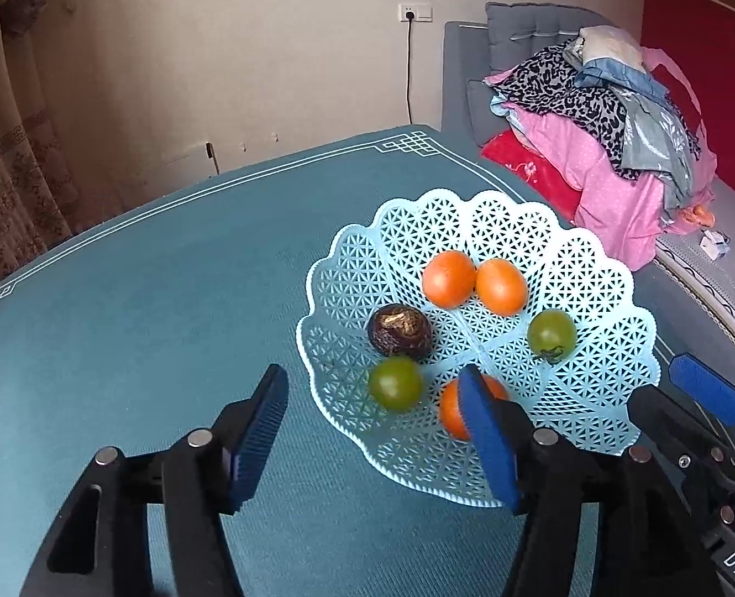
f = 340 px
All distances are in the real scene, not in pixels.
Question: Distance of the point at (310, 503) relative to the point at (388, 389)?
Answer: About 7.9 centimetres apart.

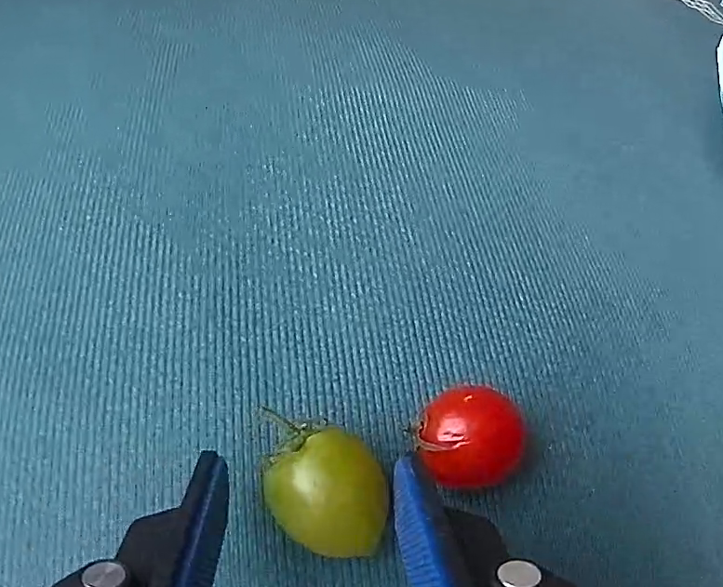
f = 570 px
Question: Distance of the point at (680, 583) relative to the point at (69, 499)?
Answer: About 17.4 centimetres apart.

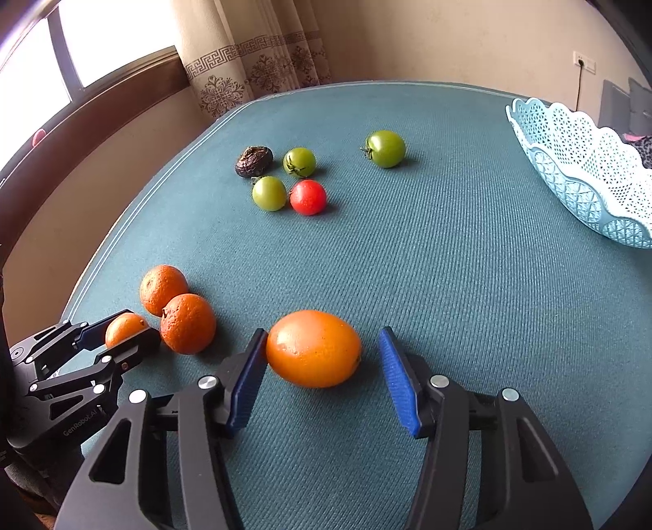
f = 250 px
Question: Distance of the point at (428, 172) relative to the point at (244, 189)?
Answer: About 17.6 centimetres apart.

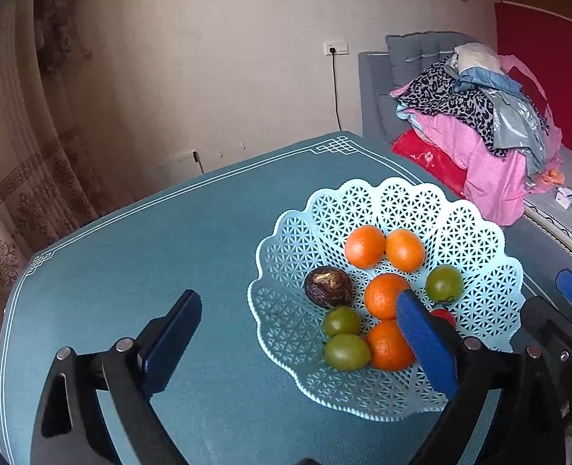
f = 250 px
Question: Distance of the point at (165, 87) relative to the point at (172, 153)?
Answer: About 37.5 centimetres apart.

